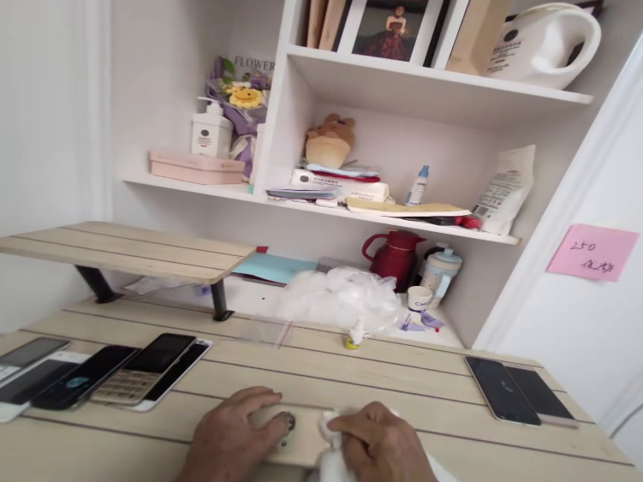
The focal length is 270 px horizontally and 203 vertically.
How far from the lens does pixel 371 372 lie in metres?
0.517

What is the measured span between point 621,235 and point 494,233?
23.5 cm

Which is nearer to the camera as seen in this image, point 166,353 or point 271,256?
point 166,353

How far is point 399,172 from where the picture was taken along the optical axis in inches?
33.73

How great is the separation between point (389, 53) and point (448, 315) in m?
0.879

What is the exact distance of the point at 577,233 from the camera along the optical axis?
48.1 centimetres

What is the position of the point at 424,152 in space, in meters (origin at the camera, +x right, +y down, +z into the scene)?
(0.330, -0.377, 0.800)

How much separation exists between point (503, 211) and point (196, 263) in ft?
1.939

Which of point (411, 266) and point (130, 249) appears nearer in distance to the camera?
point (130, 249)

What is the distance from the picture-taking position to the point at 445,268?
2.399 feet

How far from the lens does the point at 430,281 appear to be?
2.540 ft

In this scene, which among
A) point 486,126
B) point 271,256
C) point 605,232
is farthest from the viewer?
point 271,256

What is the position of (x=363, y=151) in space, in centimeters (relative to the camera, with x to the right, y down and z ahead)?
(13.4, -37.8, 82.0)

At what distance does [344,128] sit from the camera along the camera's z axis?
2.373 ft

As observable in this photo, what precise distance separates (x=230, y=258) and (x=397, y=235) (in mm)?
527

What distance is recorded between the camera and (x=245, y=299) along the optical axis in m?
0.730

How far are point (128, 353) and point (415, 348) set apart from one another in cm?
53.3

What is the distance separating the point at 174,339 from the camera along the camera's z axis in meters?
0.545

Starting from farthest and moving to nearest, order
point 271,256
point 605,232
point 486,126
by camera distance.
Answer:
1. point 271,256
2. point 486,126
3. point 605,232

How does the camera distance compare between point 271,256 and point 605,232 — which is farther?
point 271,256

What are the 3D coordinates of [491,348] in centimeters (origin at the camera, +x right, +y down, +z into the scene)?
(39.4, 32.7, 62.2)

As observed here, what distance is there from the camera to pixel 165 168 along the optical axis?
0.617 m

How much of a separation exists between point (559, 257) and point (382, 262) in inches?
17.82
